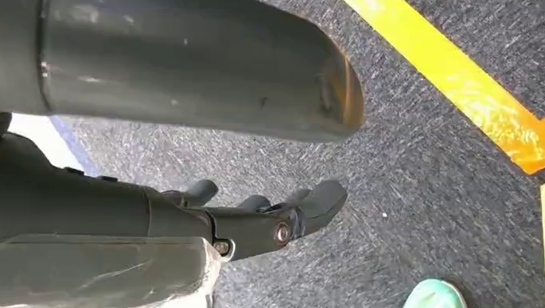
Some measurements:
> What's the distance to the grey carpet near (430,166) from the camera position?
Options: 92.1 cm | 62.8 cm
62.8 cm
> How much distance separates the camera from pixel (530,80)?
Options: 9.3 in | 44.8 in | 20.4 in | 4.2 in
20.4 in
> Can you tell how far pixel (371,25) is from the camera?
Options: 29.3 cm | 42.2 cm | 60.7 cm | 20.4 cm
60.7 cm
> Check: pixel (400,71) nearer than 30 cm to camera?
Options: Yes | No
No
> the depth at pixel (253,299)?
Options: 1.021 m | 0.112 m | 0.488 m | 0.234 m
1.021 m
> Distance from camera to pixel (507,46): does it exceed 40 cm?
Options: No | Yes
Yes
